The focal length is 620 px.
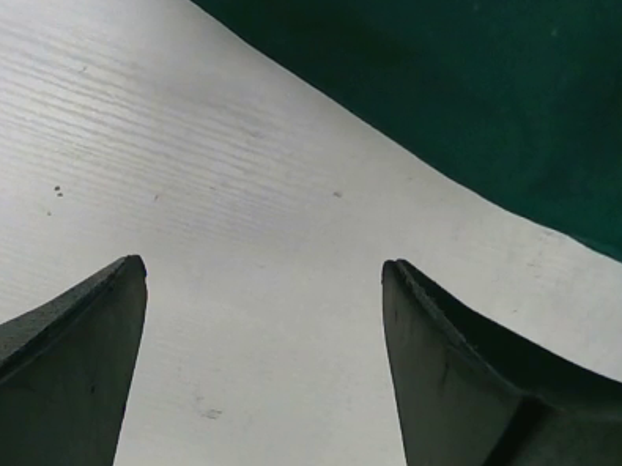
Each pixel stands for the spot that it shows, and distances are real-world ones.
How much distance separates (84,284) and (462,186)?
0.186m

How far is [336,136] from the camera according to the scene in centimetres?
24.9

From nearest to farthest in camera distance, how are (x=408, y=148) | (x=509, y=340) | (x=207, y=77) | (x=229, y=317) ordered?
(x=509, y=340)
(x=207, y=77)
(x=408, y=148)
(x=229, y=317)

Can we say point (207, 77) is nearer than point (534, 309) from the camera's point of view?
Yes

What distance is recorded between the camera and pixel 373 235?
27.4 centimetres

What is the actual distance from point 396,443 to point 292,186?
16.2cm

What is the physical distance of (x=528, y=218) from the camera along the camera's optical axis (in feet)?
0.855

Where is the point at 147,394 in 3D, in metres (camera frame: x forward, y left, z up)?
(0.296, 0.078, -0.077)

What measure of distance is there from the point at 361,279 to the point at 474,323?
0.592 ft

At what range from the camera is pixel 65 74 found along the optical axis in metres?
0.221

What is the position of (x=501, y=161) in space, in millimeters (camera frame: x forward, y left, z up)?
(242, -74, 28)

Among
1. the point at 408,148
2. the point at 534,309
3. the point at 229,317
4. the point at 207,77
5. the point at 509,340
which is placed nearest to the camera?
the point at 509,340

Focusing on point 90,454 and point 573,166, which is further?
point 573,166

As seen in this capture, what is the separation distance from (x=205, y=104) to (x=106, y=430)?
14.5 cm

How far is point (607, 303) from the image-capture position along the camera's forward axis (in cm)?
31.3

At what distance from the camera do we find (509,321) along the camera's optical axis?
30.9cm

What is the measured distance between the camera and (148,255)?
26.2 centimetres

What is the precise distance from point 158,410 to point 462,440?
0.797 ft

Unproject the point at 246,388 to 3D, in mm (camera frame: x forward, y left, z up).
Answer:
(304, 32, -75)

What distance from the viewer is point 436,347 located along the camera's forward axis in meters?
0.098

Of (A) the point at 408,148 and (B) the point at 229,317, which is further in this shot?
(B) the point at 229,317

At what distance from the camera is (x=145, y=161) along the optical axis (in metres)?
0.242

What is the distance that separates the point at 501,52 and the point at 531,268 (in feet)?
0.375
